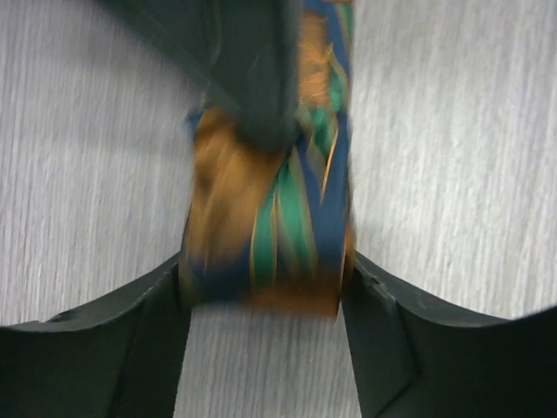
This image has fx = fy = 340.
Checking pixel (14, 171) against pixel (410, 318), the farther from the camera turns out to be pixel (14, 171).
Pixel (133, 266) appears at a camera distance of 160 millimeters.
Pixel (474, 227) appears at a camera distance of 148 millimeters.
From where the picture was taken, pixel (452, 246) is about 149 millimeters away.
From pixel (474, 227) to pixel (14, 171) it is 216 millimeters.
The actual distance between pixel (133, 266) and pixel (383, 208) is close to 118 millimeters.
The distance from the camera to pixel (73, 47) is 162 millimeters.
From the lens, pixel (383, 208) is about 151 millimeters away.
